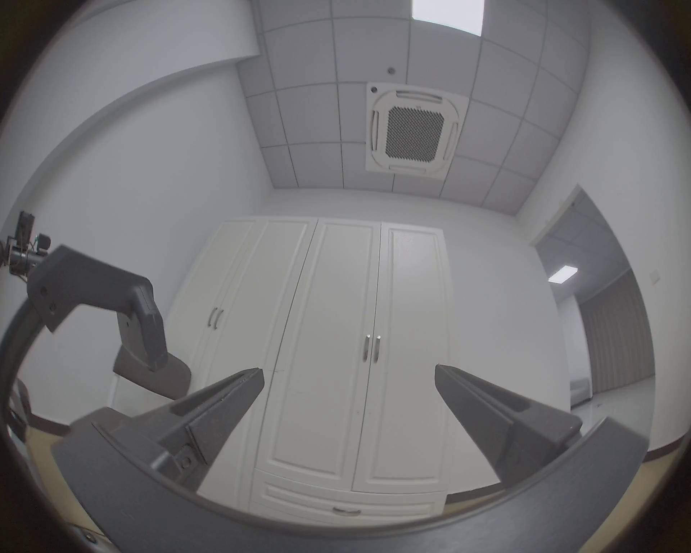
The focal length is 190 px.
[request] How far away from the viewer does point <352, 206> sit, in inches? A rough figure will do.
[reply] 81 inches
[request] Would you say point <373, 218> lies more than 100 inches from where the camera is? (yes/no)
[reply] no
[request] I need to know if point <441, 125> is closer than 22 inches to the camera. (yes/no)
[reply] no
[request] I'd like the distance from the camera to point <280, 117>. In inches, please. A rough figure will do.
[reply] 59 inches
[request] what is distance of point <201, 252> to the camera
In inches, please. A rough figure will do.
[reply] 43 inches
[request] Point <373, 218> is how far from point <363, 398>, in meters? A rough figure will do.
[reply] 1.67 meters
